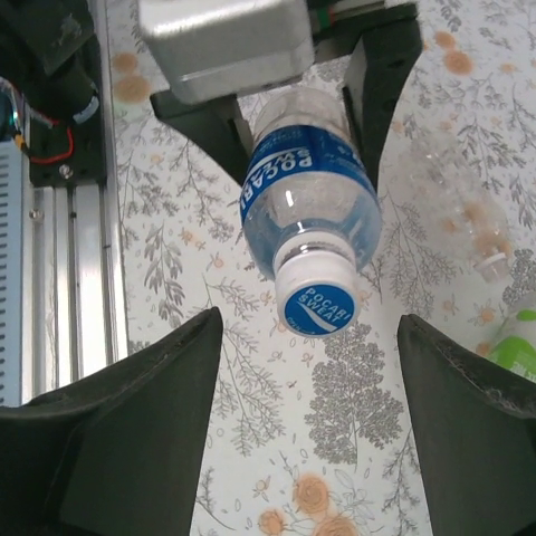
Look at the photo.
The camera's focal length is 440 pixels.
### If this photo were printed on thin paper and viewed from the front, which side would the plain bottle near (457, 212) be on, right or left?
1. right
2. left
1.

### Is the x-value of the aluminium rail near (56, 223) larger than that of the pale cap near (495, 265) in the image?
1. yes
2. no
2.

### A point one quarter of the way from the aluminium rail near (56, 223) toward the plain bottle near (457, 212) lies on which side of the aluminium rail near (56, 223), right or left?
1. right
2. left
1.

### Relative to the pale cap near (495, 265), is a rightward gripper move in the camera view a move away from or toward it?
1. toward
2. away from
1.

